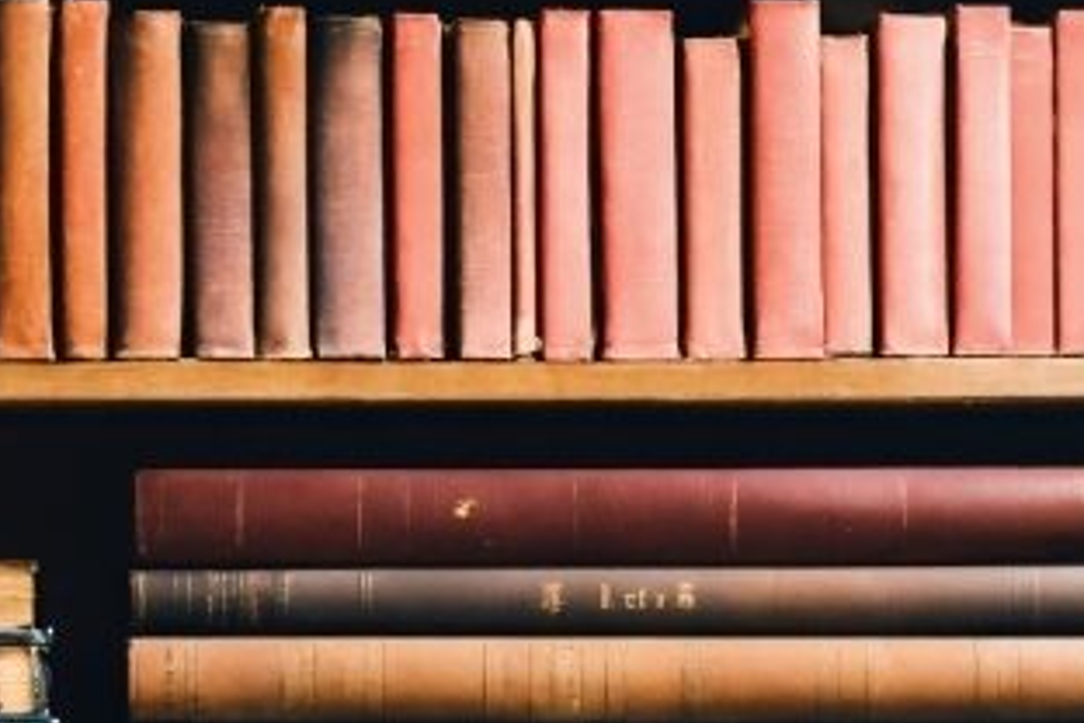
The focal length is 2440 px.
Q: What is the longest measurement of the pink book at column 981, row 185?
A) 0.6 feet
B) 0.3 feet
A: A
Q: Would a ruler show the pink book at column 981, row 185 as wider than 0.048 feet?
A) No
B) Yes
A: B
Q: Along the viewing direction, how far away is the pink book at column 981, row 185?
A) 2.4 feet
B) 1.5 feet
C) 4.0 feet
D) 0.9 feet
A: C
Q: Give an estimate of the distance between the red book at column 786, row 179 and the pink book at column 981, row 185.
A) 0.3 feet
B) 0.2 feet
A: A
